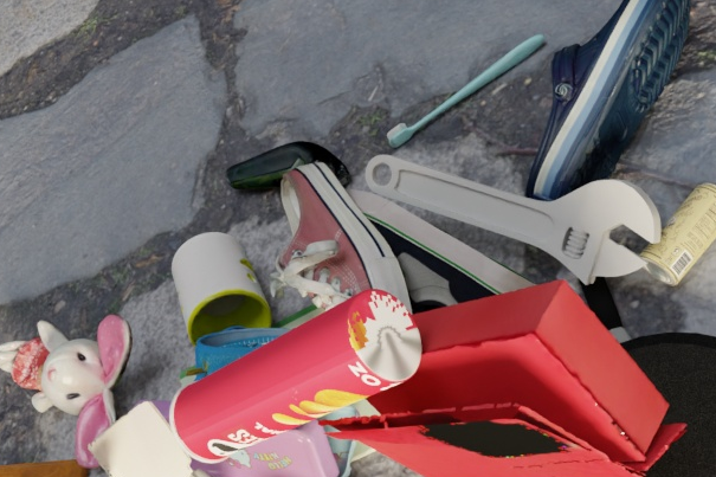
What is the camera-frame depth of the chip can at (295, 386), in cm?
80.8
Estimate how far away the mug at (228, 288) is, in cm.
107.7
